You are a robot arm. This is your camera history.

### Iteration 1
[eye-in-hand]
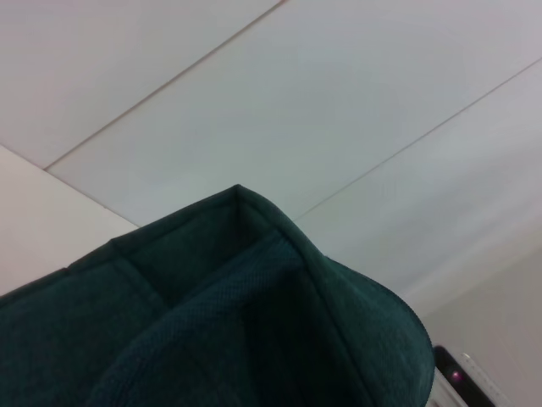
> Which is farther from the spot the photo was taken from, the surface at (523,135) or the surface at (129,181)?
surface at (523,135)
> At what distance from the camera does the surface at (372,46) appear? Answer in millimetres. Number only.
570
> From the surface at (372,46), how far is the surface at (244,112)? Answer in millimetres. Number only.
158
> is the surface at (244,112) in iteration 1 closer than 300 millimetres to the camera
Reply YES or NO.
NO

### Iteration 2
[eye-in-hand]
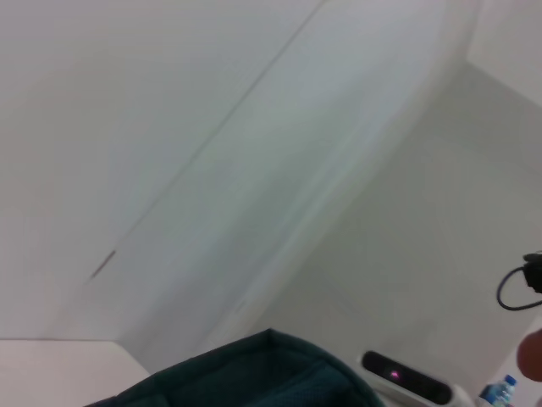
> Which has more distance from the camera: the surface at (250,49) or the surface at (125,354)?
surface at (125,354)
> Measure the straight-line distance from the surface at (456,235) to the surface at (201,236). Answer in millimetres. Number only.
1105
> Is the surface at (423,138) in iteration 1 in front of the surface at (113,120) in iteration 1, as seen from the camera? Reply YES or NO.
NO
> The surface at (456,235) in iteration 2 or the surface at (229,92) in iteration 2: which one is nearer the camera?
surface at (229,92) in iteration 2
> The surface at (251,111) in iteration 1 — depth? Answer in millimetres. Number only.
569
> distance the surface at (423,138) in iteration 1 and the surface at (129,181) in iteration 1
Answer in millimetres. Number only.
442
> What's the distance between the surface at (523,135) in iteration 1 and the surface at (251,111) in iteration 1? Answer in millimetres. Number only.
594
